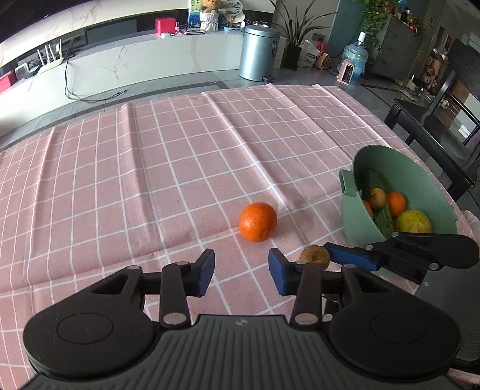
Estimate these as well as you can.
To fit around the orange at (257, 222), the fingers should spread 0.037 m.
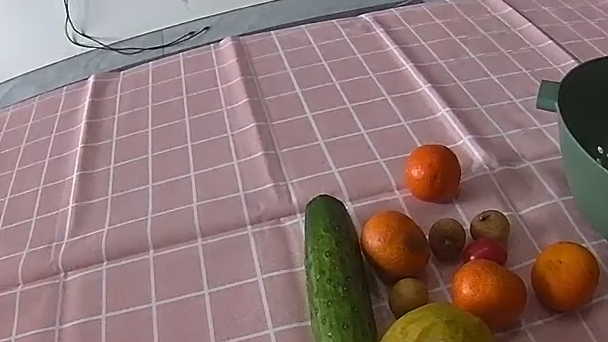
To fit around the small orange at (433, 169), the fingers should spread 0.042 m.
